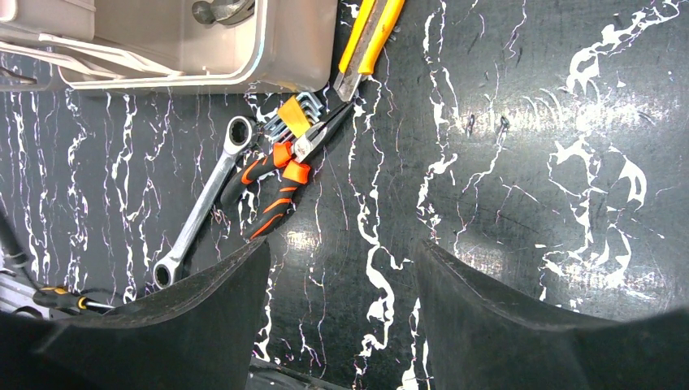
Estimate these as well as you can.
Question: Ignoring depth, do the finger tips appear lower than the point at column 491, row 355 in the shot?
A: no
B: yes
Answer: A

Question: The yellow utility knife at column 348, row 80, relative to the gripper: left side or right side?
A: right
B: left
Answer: A

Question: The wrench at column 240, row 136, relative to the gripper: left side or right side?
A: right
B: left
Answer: B

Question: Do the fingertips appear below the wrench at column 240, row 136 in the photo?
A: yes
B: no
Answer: A

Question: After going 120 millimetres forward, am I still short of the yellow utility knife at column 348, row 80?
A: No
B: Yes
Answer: B

